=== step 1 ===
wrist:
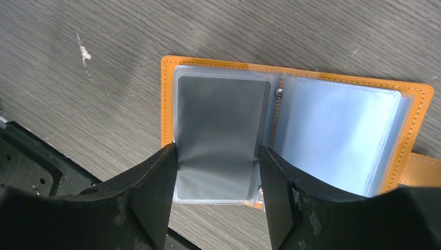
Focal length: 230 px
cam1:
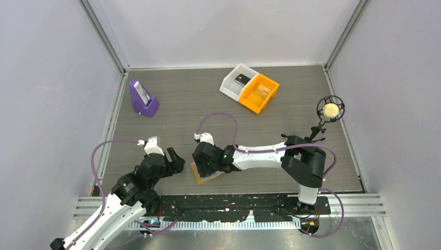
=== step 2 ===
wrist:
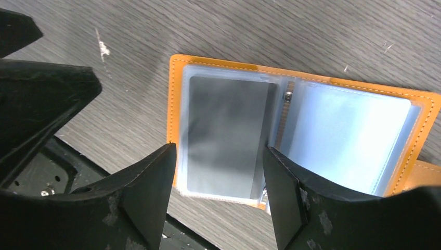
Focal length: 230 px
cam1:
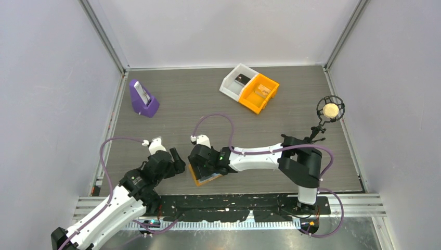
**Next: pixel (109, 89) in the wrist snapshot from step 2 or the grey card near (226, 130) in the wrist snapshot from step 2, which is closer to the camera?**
The grey card near (226, 130) in the wrist snapshot from step 2.

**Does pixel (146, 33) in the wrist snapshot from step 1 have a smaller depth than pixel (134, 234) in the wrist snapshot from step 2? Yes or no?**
No.

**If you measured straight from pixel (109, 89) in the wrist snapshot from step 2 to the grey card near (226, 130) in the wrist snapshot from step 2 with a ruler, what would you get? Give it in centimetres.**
10.1 cm.

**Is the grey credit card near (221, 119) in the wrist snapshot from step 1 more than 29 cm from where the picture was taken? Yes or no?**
No.

